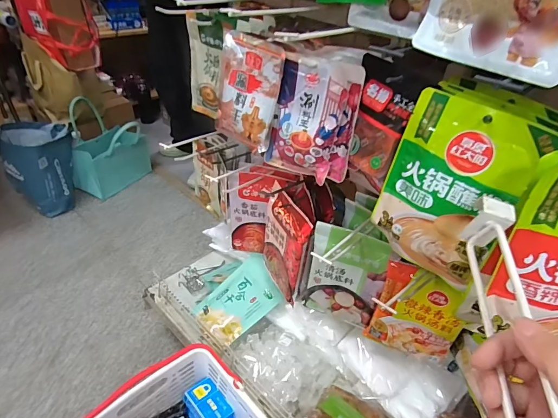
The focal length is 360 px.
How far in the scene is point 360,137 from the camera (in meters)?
0.520

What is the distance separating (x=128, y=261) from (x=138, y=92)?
43.15 inches

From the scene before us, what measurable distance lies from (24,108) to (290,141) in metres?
1.859

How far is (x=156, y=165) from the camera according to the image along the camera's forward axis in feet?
5.631

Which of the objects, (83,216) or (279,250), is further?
(83,216)

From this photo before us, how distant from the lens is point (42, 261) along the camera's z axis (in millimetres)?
1240

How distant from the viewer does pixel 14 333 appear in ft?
3.363

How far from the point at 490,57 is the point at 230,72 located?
0.358 meters

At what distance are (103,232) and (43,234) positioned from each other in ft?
0.703

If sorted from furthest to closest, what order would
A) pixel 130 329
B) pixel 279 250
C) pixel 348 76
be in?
pixel 130 329, pixel 279 250, pixel 348 76

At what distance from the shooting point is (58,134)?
1.361m

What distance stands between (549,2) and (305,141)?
0.304m

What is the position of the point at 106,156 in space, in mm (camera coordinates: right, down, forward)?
(-691, -211, 1428)

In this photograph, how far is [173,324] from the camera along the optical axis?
90.8 cm

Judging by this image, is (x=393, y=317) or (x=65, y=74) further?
(x=65, y=74)

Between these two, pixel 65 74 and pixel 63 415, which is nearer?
pixel 63 415

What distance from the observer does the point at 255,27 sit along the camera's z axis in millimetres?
593

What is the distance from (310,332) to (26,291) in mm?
935

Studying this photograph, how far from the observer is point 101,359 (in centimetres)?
98.4

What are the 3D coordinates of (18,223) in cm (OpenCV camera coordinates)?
(-101.1, 5.6, 138.5)

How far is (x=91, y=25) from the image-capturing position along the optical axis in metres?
1.227

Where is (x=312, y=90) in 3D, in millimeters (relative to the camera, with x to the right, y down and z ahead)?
(46, -166, 501)

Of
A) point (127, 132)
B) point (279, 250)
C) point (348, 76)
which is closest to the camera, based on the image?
point (348, 76)
